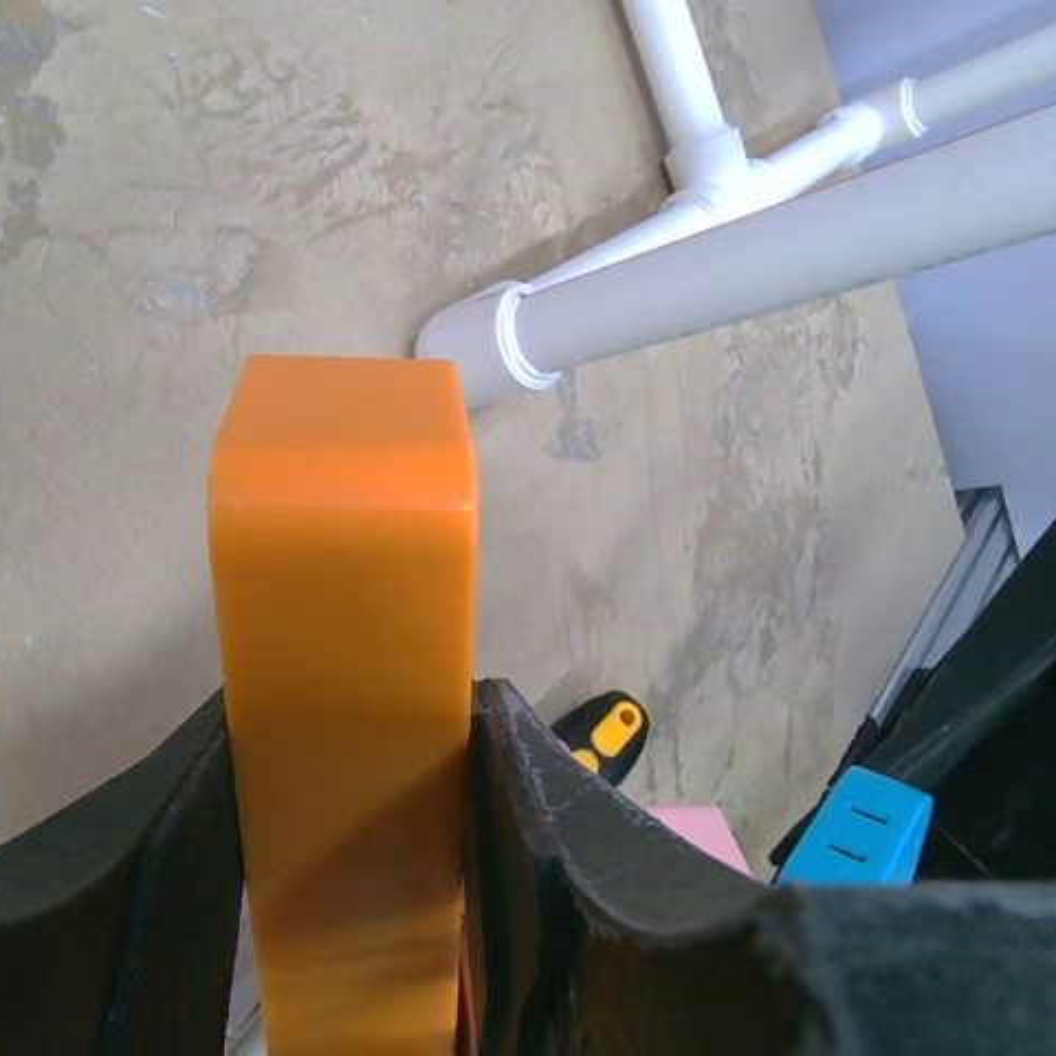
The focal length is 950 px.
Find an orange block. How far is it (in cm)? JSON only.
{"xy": [344, 463], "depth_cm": 10.3}
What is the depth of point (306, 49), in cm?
30.3
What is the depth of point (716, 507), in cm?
44.6
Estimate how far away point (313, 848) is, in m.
0.128
